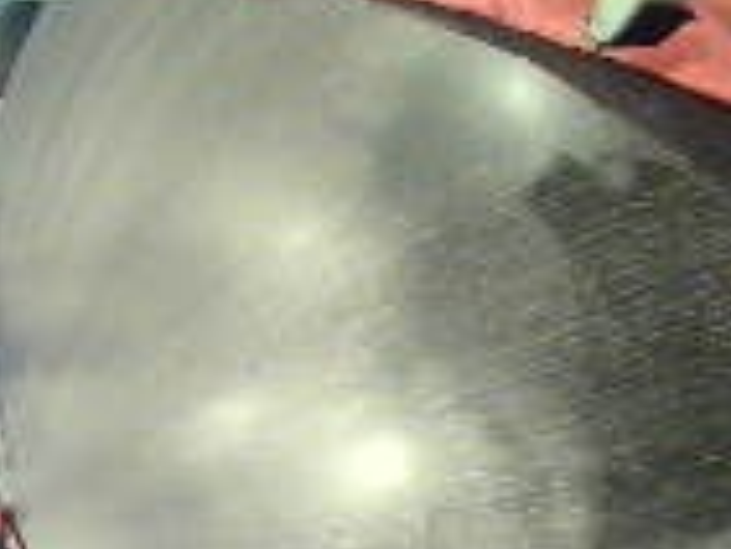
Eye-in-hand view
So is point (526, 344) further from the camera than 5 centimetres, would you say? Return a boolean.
true

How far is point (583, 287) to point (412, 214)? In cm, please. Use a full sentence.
Point (583, 287) and point (412, 214) sit about 5.0 centimetres from each other.

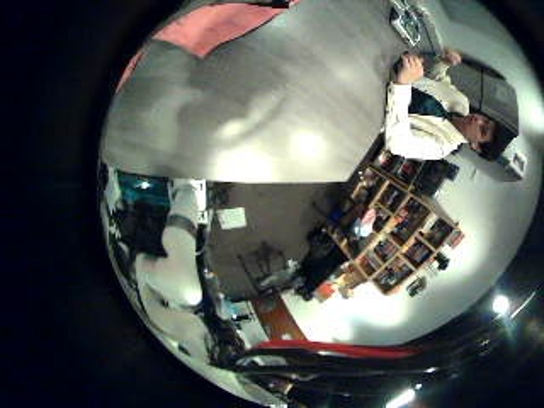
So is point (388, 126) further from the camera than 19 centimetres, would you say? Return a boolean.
true

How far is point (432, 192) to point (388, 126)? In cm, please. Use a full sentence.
Point (432, 192) and point (388, 126) sit about 144.3 centimetres from each other.

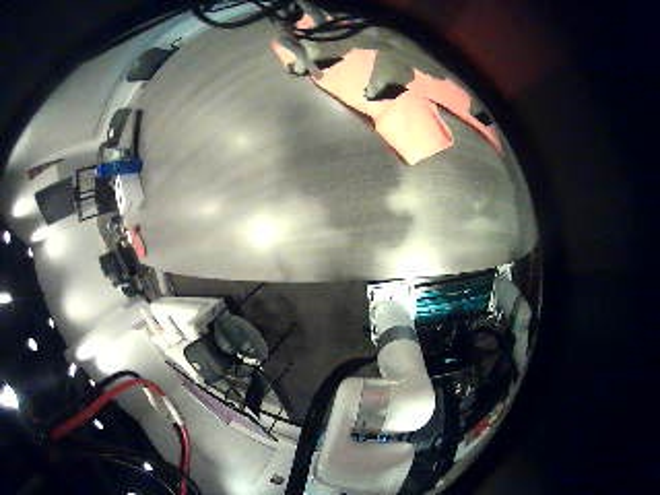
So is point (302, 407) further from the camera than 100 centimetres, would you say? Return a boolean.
true

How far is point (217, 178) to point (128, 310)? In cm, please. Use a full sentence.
Point (217, 178) and point (128, 310) sit about 475.3 centimetres from each other.

